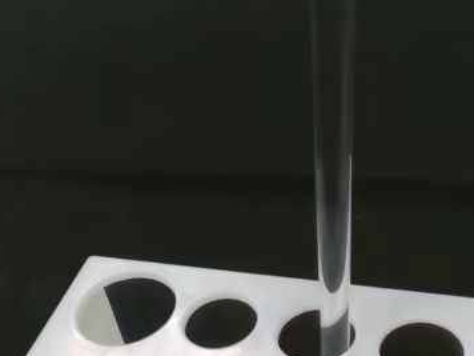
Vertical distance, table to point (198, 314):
0.09 meters.
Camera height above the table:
0.26 meters.
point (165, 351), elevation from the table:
0.09 meters.
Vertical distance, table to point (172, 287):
0.09 meters.
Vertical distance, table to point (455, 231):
0.00 meters.
